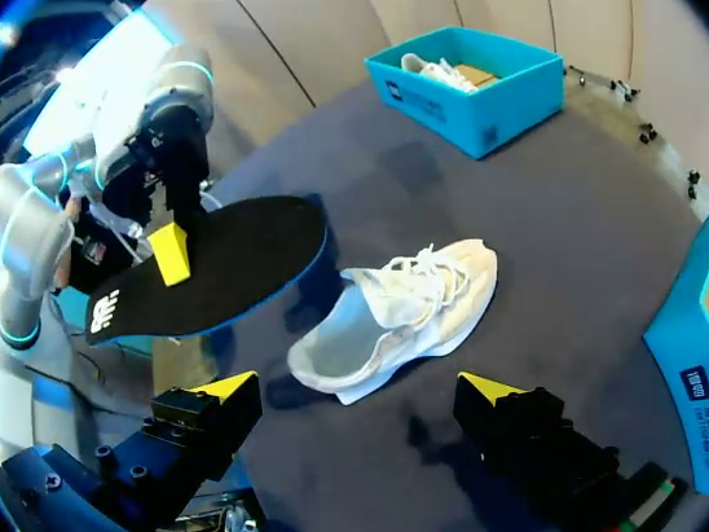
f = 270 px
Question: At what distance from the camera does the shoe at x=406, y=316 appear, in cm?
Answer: 25.0 centimetres

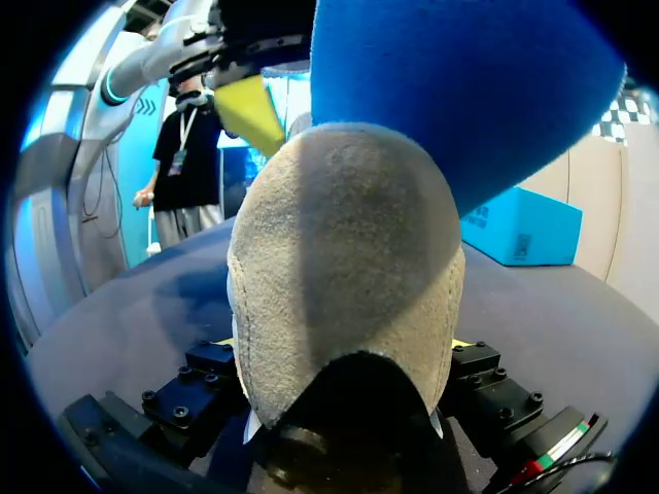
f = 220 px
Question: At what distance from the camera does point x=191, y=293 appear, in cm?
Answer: 19.3 centimetres

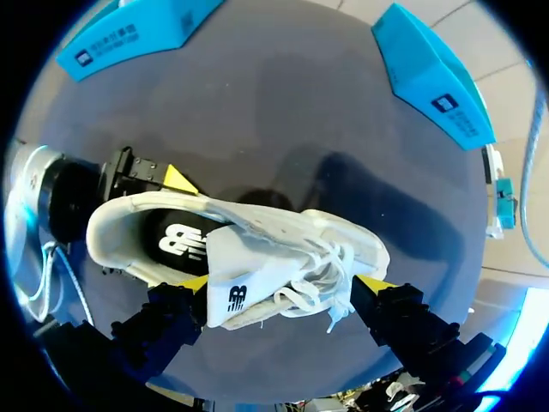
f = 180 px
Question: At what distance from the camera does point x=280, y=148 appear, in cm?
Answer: 20.9 centimetres

